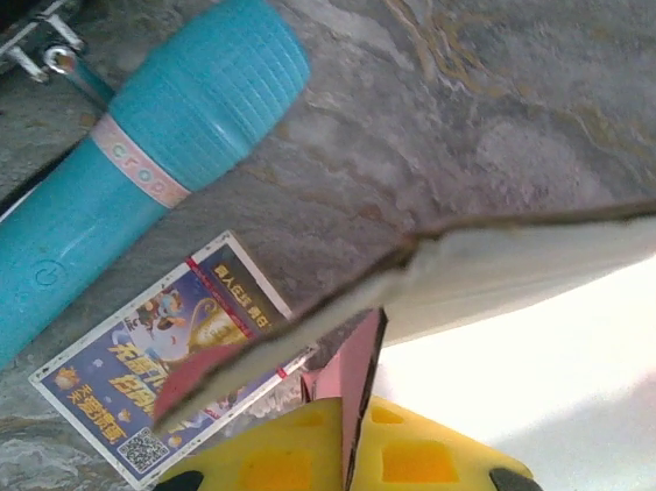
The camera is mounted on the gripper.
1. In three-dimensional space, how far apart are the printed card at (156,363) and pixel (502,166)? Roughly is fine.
17 cm
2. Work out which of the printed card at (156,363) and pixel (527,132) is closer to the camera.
the printed card at (156,363)
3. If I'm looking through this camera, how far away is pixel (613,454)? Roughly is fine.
23 cm
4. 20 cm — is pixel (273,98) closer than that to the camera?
yes
